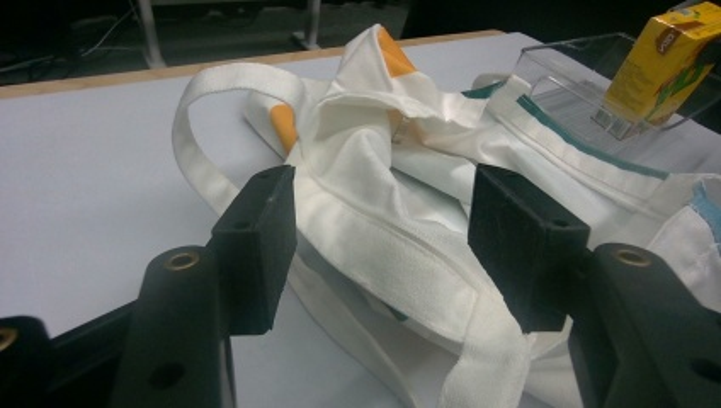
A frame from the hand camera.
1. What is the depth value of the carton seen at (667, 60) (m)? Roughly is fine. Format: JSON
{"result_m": 0.30}
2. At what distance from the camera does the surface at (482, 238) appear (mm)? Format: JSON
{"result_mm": 104}
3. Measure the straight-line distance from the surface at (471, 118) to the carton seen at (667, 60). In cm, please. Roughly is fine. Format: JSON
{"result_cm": 17}
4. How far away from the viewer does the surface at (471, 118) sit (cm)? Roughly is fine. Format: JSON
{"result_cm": 30}
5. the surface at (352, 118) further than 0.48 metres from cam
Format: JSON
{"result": false}
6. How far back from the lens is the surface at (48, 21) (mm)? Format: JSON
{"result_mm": 1371}
